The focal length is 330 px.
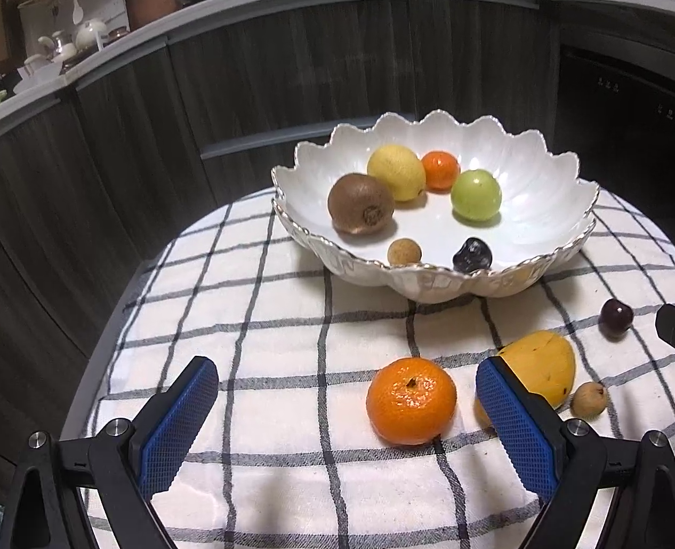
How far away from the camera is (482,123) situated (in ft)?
1.090

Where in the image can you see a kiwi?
(361,203)

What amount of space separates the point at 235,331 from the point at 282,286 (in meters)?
0.056

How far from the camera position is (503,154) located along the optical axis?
31.8cm

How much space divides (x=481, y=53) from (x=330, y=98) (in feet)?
1.332

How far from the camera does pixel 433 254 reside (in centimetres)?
26.4

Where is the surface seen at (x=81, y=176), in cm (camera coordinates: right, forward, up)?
(-78.1, 74.0, 29.0)

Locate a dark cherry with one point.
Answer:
[473, 255]

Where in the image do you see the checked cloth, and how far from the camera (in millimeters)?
[298,490], 148 millimeters

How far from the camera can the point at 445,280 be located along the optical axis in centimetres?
16.7

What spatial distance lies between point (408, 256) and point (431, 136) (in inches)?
8.13

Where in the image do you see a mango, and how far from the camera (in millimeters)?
(542, 366), 146 millimeters

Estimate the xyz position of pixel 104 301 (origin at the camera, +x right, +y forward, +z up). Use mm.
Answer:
(-740, 846, -88)

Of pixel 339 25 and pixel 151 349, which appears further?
pixel 339 25

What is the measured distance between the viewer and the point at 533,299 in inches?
8.66

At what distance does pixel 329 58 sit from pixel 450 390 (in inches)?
30.09

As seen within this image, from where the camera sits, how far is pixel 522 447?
0.069 m

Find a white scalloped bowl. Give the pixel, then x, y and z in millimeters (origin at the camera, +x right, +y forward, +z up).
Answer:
(537, 203), at (197, 274, 70)

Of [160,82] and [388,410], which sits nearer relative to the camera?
[388,410]

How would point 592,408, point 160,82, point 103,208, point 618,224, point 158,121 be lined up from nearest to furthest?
1. point 592,408
2. point 618,224
3. point 160,82
4. point 158,121
5. point 103,208

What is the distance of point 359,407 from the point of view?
18.4cm

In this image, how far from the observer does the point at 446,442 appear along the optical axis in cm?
15.8

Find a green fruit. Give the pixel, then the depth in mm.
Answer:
(476, 196), 264 mm
